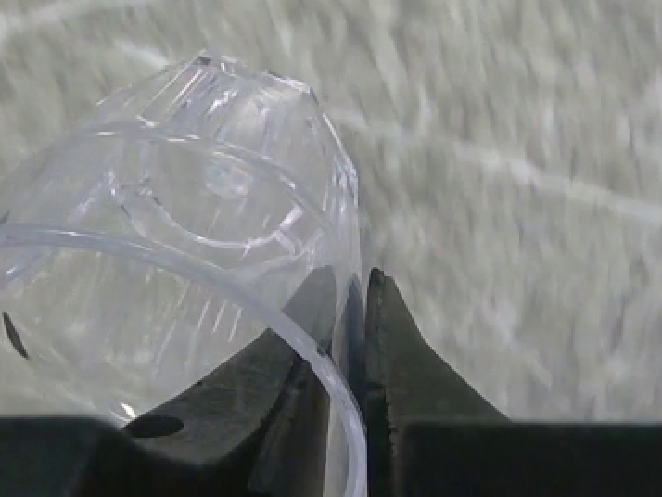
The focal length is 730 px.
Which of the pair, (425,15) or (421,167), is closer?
(425,15)

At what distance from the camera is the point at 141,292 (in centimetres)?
21.5

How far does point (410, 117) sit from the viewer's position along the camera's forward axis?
280 mm

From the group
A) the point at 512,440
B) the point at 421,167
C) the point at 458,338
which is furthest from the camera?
the point at 458,338

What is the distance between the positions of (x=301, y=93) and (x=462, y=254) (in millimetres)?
92

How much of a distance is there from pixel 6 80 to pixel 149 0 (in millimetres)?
67

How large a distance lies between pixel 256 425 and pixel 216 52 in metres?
0.226

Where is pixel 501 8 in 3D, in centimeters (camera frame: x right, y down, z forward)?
(6.3, -8.9, 26.2)

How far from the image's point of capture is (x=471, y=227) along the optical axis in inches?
11.51

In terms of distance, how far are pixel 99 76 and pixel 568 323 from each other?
8.44 inches

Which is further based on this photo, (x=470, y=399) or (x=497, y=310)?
(x=497, y=310)

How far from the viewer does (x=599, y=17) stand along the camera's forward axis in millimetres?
260

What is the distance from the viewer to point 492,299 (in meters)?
0.302

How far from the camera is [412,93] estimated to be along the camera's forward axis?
0.276 metres

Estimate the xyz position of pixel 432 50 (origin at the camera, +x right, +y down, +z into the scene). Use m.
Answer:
(0.039, -0.075, 0.270)

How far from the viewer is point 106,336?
218 mm

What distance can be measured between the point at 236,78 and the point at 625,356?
0.197 meters

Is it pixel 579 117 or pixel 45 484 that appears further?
pixel 579 117

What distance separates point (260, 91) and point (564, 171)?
12.2cm

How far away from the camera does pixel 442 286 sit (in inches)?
11.91

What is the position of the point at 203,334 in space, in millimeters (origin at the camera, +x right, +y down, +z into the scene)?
(-37, 25, 217)

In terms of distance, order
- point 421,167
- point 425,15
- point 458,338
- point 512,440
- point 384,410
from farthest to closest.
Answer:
point 458,338, point 421,167, point 425,15, point 384,410, point 512,440

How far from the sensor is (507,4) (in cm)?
26.2
